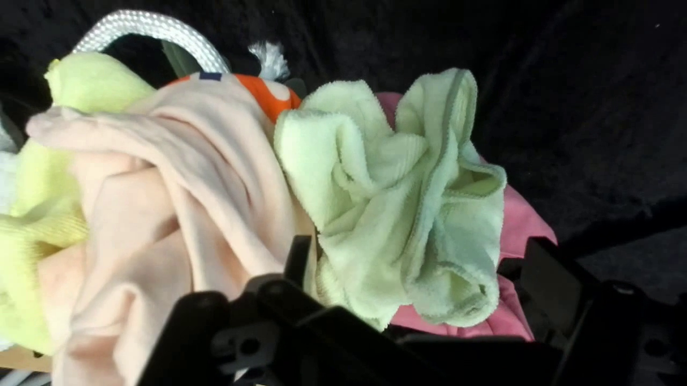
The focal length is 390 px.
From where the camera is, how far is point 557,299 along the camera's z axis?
0.14 m

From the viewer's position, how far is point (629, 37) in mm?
282

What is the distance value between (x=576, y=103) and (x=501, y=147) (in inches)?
2.43

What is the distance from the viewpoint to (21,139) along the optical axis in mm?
316

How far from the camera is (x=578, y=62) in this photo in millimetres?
290

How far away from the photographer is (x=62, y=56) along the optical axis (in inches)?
12.26

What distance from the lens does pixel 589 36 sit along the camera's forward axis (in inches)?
11.17

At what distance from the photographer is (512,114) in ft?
1.00

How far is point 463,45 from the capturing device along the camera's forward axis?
29.2cm

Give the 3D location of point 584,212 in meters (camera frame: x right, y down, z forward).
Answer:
(0.198, 0.014, 0.325)

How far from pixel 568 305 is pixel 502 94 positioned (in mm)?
212

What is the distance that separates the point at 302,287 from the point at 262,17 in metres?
0.24

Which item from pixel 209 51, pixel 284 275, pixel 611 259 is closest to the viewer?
pixel 284 275

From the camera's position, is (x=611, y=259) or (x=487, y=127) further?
(x=611, y=259)

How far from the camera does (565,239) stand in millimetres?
334

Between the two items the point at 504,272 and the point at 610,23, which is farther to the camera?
the point at 504,272

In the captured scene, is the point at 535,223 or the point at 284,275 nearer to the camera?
the point at 284,275

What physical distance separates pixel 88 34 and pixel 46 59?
0.08m

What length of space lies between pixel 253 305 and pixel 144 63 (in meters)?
0.27

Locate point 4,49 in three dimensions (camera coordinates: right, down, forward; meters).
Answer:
(-0.270, -0.116, 0.312)

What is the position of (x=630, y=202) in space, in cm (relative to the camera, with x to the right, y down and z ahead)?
(23.2, 0.6, 32.0)

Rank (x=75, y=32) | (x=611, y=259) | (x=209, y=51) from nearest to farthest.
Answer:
(x=209, y=51) → (x=75, y=32) → (x=611, y=259)

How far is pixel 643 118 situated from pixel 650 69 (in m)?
0.04
